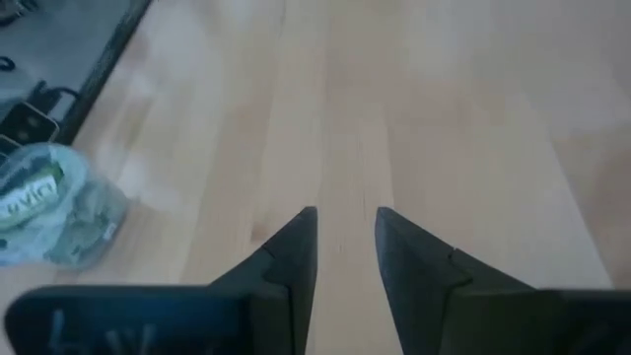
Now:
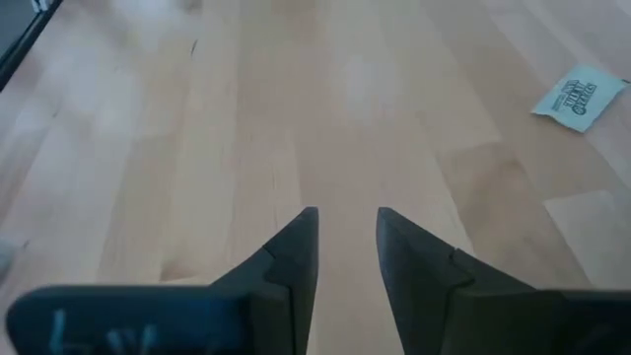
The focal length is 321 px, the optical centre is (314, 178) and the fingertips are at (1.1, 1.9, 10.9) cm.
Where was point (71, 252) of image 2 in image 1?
[174, 206]
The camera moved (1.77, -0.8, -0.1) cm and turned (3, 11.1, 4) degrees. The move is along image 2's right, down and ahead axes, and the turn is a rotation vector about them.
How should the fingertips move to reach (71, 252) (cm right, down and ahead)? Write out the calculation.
In image 1: (174, 206)
Lens distortion: small, but the parallax is too slight for a reliable depth
Depth ≈ 21.7 cm
Right of the camera ≈ -16.6 cm
Down from the camera ≈ 5.1 cm
From the fingertips = (right, down, depth) − fingertips = (-16.6, 5.1, 21.7) − (1.1, 1.9, 10.9) = (-17.7, 3.2, 10.8) cm
Would the fingertips close on that exact spot? no
